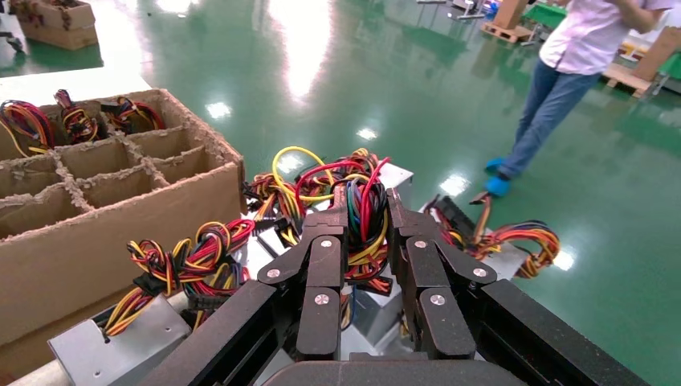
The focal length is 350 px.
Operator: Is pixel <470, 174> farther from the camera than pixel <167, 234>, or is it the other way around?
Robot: Pixel <470, 174>
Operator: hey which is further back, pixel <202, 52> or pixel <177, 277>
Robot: Pixel <202, 52>
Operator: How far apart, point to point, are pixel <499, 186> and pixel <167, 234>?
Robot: 223 cm
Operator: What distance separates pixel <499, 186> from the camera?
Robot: 230 cm
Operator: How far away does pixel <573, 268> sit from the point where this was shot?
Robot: 195 cm
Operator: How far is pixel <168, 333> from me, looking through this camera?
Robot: 29 cm
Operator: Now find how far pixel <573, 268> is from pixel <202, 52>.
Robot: 331 cm
